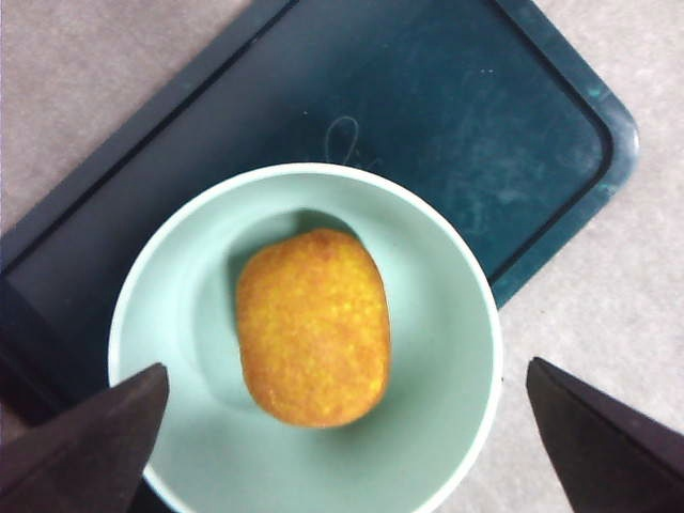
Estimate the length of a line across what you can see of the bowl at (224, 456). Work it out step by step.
Real span ≈ 12.3 cm
Edges: (110, 338), (499, 338)
Span in the image = 499 − 110 = 389 px
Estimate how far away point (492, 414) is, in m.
0.16
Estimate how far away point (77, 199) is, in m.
0.20
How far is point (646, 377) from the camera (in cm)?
22.0
